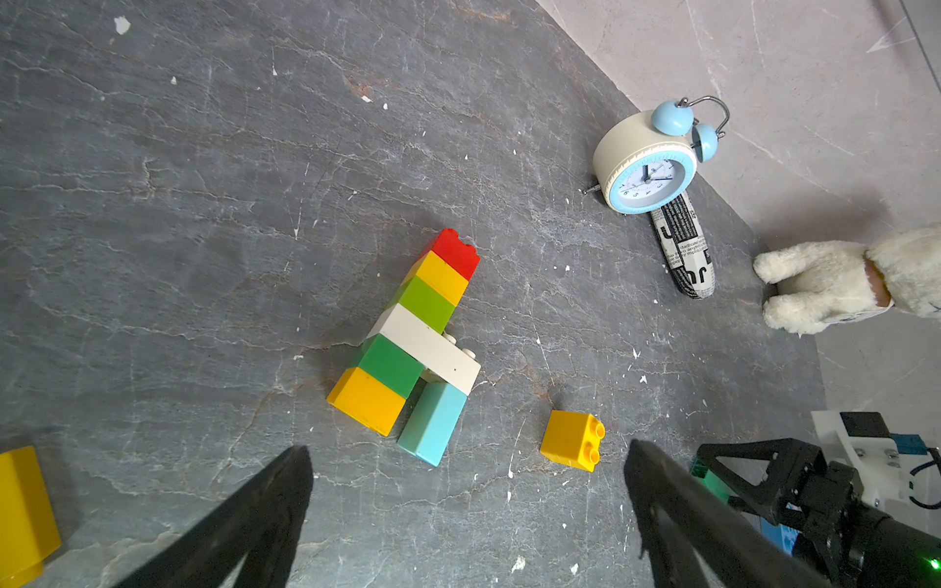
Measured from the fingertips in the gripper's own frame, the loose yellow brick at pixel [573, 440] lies 2.8 inches to the right, 4.2 inches down and 3.7 inches forward.
